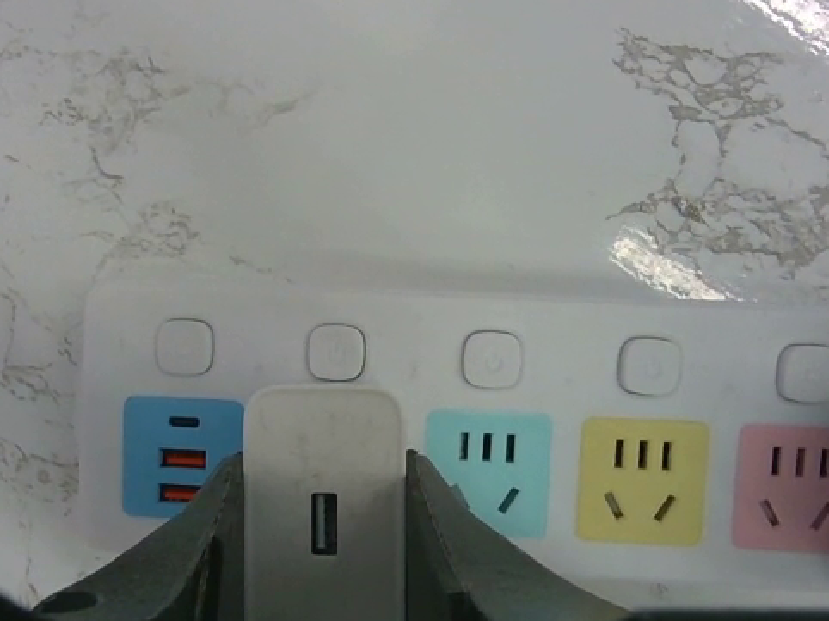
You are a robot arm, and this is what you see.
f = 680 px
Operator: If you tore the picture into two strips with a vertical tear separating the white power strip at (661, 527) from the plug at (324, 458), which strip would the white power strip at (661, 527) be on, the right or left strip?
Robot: right
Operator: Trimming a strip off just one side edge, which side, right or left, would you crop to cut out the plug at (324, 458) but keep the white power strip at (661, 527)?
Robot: left
